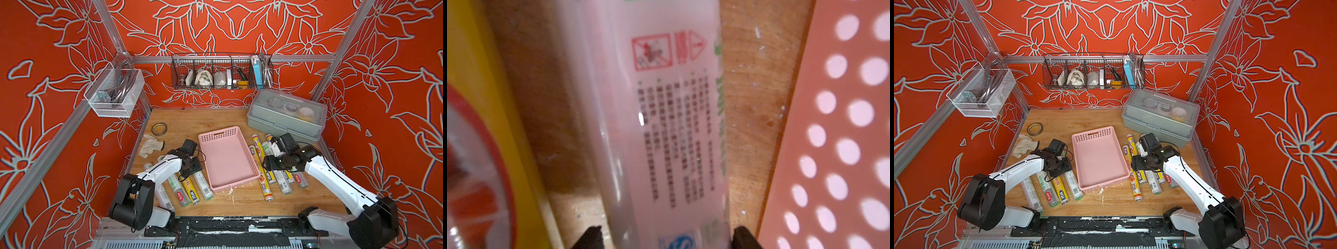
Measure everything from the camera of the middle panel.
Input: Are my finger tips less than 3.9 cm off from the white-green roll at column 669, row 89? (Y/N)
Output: N
